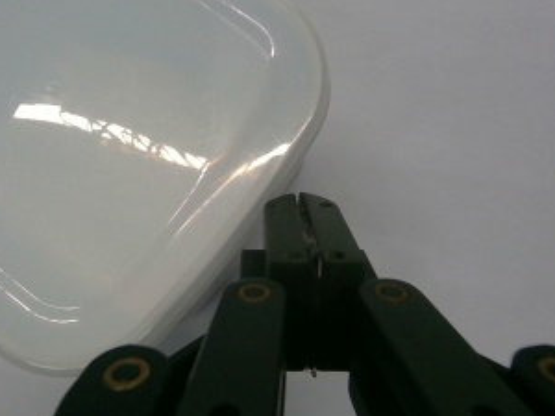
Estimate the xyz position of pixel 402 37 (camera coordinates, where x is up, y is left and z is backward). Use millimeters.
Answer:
(76, -56, -180)

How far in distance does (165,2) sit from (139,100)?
1.90 inches

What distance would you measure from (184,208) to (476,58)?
143 millimetres

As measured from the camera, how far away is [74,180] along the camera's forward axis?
17.0cm

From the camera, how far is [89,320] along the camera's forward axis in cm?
15.8

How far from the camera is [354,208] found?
0.166 metres

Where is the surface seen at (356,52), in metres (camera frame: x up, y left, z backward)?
(0.069, -0.035, -0.179)

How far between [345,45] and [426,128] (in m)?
0.052

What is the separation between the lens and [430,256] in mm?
163

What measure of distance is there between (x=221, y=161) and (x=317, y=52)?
0.208 feet

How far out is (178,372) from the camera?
6.3 centimetres

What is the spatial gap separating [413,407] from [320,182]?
0.120 m

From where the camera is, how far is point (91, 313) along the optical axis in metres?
0.159

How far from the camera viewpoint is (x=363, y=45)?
7.07 inches

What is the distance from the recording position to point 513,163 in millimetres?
169

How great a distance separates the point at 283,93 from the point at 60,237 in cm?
11.2

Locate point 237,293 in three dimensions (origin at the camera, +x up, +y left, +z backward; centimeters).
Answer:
(-1.6, 0.7, -7.5)

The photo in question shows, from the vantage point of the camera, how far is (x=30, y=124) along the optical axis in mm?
176
